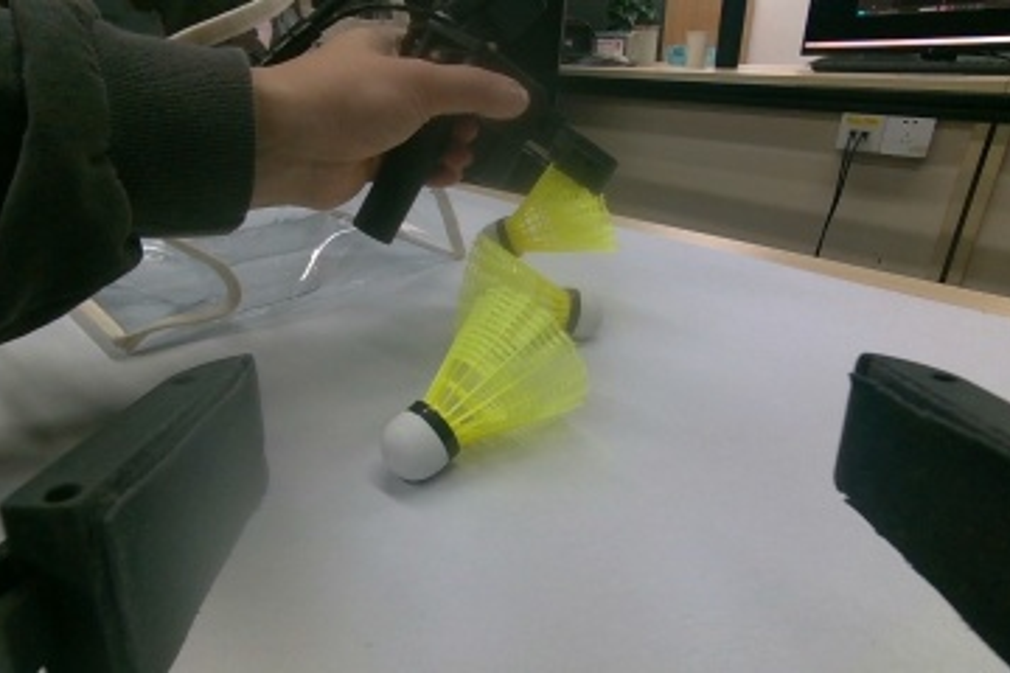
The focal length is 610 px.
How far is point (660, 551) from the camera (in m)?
0.201
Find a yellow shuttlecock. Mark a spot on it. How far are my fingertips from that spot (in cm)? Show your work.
Where the fingertips would meet: pixel (543, 382), depth ~ 11.2 cm
Yellow shuttlecock: pixel (512, 379), depth ~ 23.6 cm
Forward = object depth - fingertip depth = 23.6 - 11.2 = 12.4 cm
Right of the fingertips ~ -0.2 cm
Down from the fingertips ~ 0.8 cm
Straight-line distance = sqrt(forward**2 + right**2 + down**2) = sqrt(12.4**2 + (-0.2)**2 + 0.8**2) = 12.4 cm
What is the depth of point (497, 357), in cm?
23.7
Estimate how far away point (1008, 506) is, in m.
0.064
